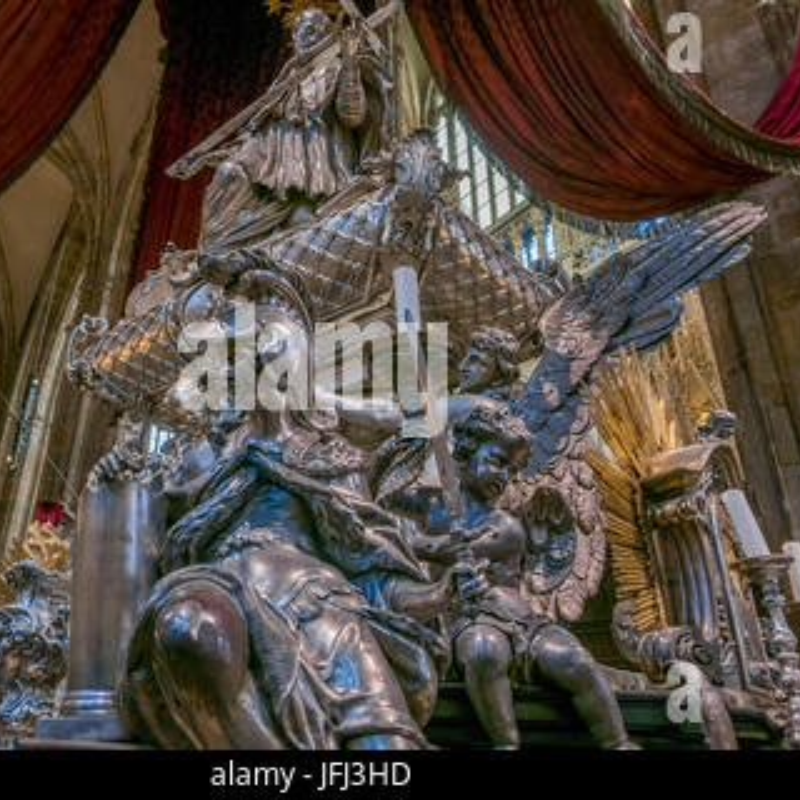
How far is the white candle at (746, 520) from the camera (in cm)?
217.4
